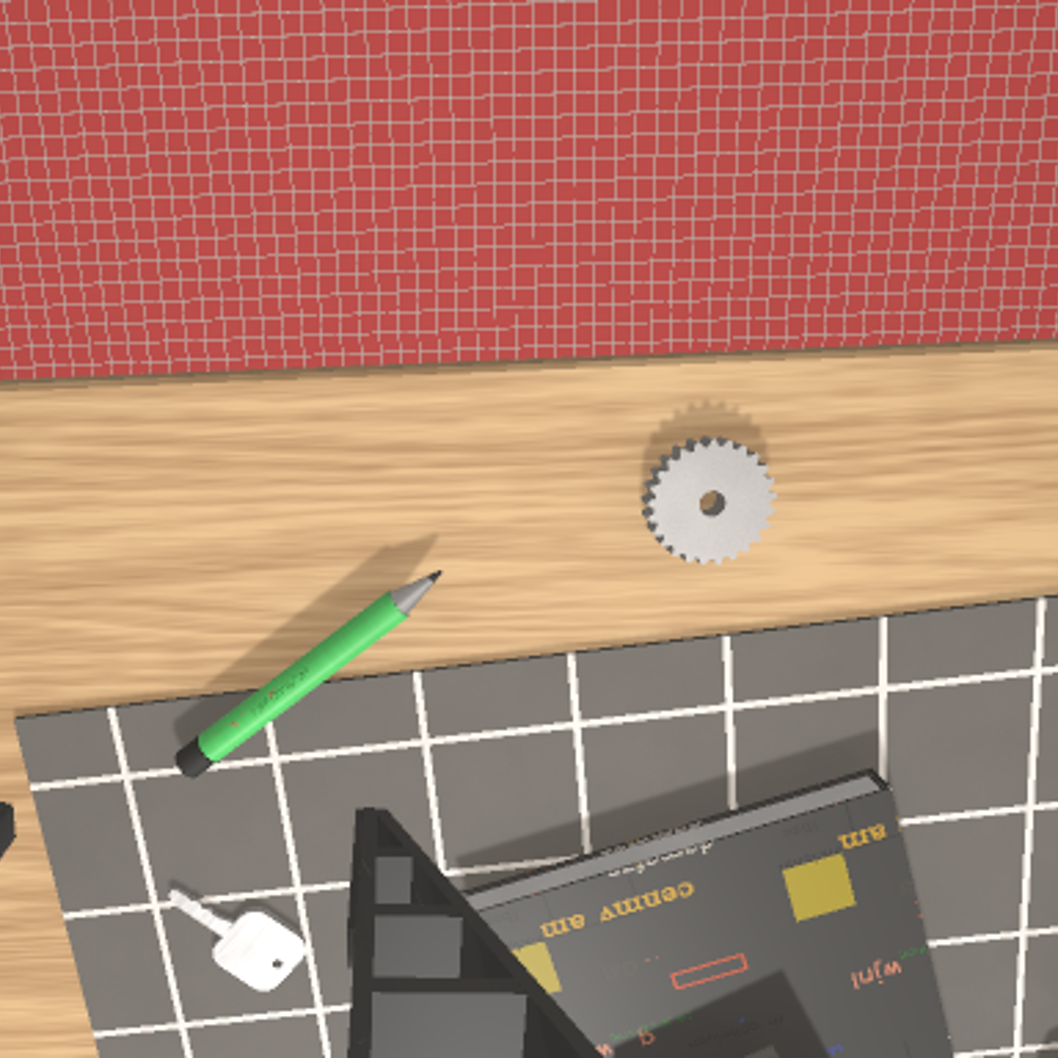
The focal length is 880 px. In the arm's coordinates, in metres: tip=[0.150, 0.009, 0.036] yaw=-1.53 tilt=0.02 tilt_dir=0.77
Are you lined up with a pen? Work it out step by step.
Pen: at (301, 676)
Where the gripper would land: (278, 601)
Gap right in the image ~ 0.009 m
Gap up in the image ~ -0.021 m
Image right, in the arm's axes = (cos(yaw), sin(yaw)) = (cos(-1.53), sin(-1.53)) = (0.041, -0.999)
Image up, in the arm's axes = (-sin(yaw), cos(yaw)) = (0.999, 0.041)
Move = gap right * image right + gap up * image up = 0.009 * (0.041, -0.999) + (-0.021) * (0.999, 0.041) = (-0.021, -0.010) m
Goal = tip + move = (0.150, 0.009) + (-0.021, -0.010) = (0.129, -0.001) m
Distance to move = sqrt((-0.021)**2 + (-0.010)**2) = 0.023 m
Lined up (within 0.02 m)? 0.023 >= 0.02, so no
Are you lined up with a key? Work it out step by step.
Key: at (249, 940)
Where the gripper would land: (278, 601)
Gap right in the image ~ -0.011 m
Gap up in the image ~ -0.129 m
Image right, in the arm's axes = (cos(yaw), sin(yaw)) = (cos(-1.53), sin(-1.53)) = (0.041, -0.999)
Image up, in the arm's axes = (-sin(yaw), cos(yaw)) = (0.999, 0.041)
Move = gap right * image right + gap up * image up = -0.011 * (0.041, -0.999) + (-0.129) * (0.999, 0.041) = (-0.129, 0.006) m
Goal = tip + move = (0.150, 0.009) + (-0.129, 0.006) = (0.021, 0.015) m
Distance to move = sqrt((-0.129)**2 + 0.006**2) = 0.129 m
Lined up (within 0.02 m)? 0.129 >= 0.02, so no
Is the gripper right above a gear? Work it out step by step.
Gear: at (728, 511)
Where the gripper would land: (278, 601)
Gap right in the image ~ 0.144 m
Gap up in the image ~ 0.037 m
Image right, in the arm's axes = (cos(yaw), sin(yaw)) = (cos(-1.53), sin(-1.53)) = (0.041, -0.999)
Image up, in the arm's axes = (-sin(yaw), cos(yaw)) = (0.999, 0.041)
Move = gap right * image right + gap up * image up = 0.144 * (0.041, -0.999) + 0.037 * (0.999, 0.041) = (0.043, -0.142) m
Goal = tip + move = (0.150, 0.009) + (0.043, -0.142) = (0.193, -0.133) m
Distance to move = sqrt(0.043**2 + (-0.142)**2) = 0.148 m
Lined up (within 0.02 m)? 0.148 >= 0.02, so no
